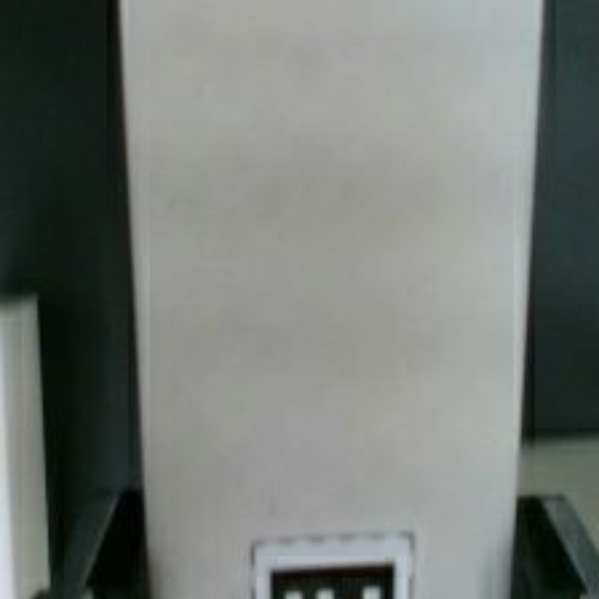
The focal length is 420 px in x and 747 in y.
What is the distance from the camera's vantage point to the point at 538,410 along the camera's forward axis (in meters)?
0.236

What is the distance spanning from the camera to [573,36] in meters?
0.222

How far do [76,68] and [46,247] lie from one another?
5.3 cm

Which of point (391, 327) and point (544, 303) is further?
point (544, 303)

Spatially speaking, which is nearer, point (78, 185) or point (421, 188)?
point (421, 188)

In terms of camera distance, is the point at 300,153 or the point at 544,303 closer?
the point at 300,153

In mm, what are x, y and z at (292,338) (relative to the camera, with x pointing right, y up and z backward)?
(-2, -4, -66)

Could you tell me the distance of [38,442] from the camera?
0.221m

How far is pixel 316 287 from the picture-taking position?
0.065 metres

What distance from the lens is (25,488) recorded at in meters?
0.216

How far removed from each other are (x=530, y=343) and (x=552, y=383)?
0.018 metres

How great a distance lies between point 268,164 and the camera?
0.063 m

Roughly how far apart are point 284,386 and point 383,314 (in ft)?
0.055

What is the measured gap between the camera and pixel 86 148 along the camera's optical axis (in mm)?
214

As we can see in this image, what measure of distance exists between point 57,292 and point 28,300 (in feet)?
0.047

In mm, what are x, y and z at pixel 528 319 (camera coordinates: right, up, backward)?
(123, -8, -232)

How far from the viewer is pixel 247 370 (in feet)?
0.217

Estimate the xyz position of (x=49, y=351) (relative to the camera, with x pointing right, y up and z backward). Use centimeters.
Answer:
(-13.2, -1.7, -22.0)

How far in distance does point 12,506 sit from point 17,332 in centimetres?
4.9

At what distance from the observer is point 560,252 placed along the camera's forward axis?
230mm

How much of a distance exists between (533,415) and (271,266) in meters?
0.220
